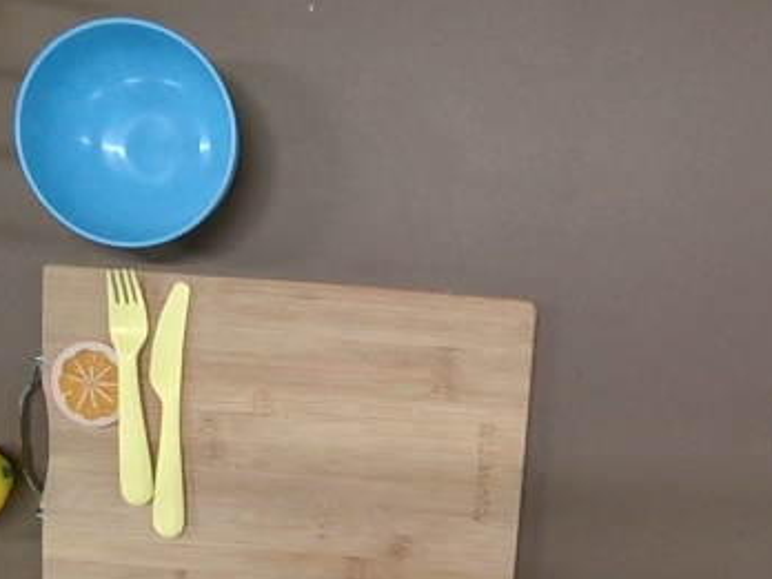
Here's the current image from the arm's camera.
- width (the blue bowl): 13.1 centimetres
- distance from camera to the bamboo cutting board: 58.0 centimetres
